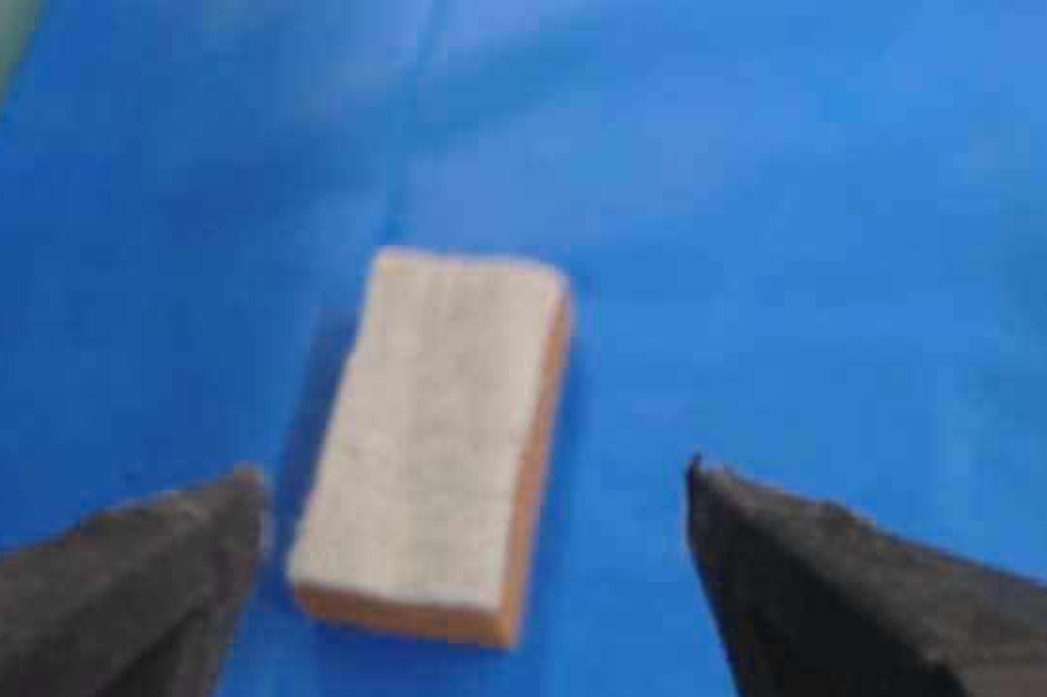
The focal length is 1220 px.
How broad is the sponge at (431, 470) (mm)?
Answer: Approx. 61 mm
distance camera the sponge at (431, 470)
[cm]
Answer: Approx. 31.1 cm
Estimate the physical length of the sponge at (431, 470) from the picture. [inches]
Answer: Approx. 4.2 in
